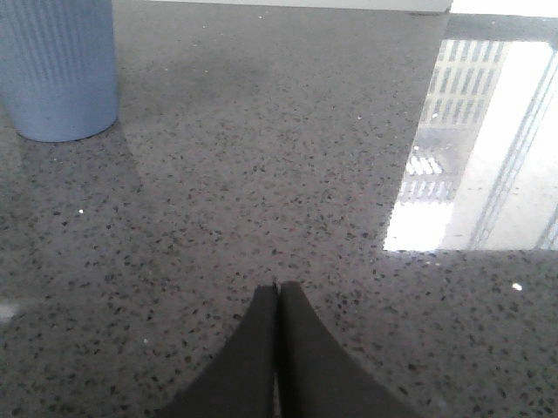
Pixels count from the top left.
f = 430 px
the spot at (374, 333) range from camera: 15.4cm
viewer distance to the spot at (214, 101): 28.3cm
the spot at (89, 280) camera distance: 16.2cm
